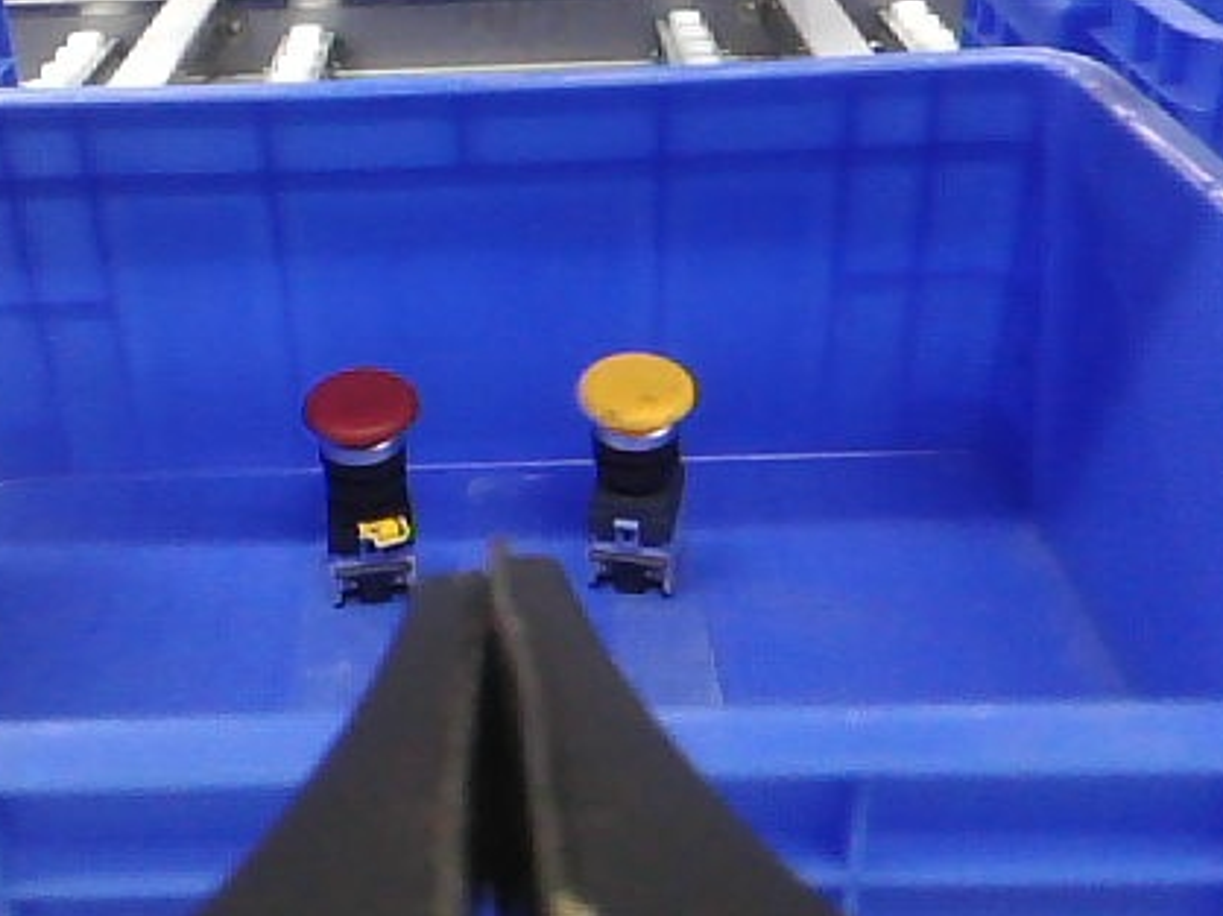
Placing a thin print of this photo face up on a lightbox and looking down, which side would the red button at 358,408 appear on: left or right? left
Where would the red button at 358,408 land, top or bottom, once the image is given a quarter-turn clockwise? top
